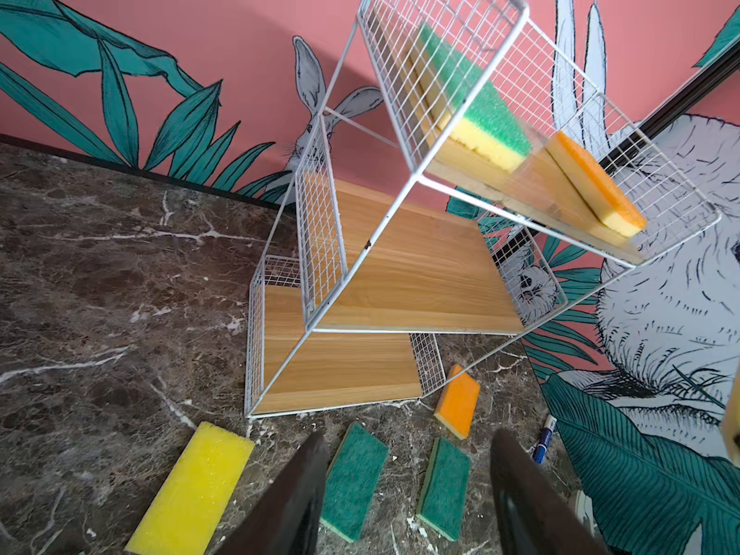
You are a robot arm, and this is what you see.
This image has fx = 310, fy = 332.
Looking through the gripper camera, what's the vertical distance between the gripper's aim line and the green sponge at pixel x=357, y=463?
A. up 34.6 centimeters
B. down 34.6 centimeters
=> B
How far should you strafe to line up with the green sponge at pixel x=357, y=463?
A. right 6.5 centimeters
B. left 6.5 centimeters
=> B
Let me know the depth of the green sponge at pixel x=357, y=463.
A. 44.6 centimeters
B. 91.2 centimeters
C. 186.5 centimeters
=> A
